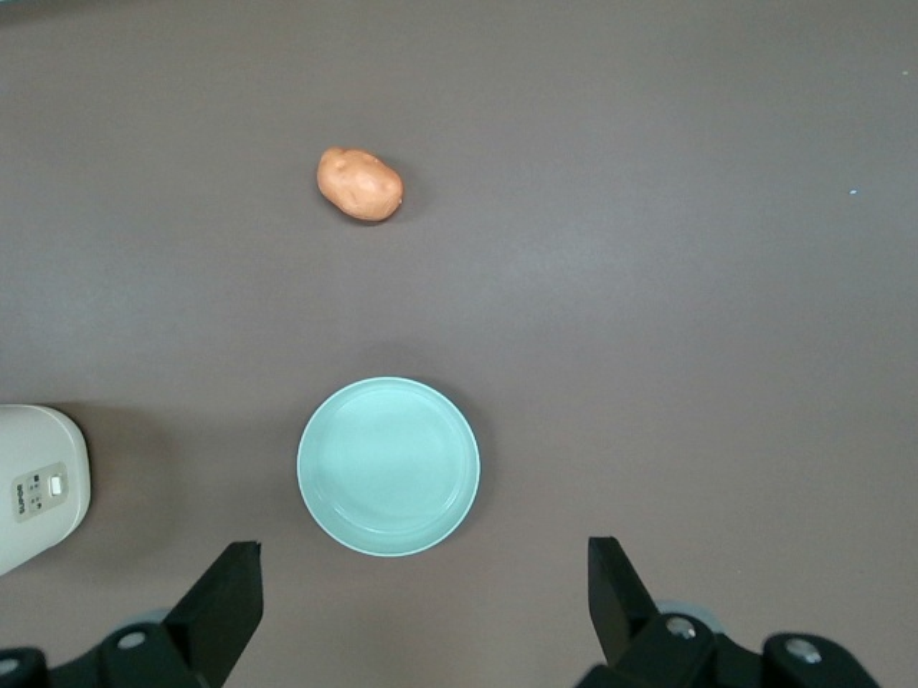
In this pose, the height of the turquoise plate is 19 millimetres.
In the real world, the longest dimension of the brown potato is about 92 millimetres.
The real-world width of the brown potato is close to 65 millimetres.
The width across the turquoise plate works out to 199 millimetres.
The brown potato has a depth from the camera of 562 millimetres.
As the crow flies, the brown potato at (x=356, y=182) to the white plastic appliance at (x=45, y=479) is 428 millimetres.
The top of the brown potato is 53 millimetres above the table.
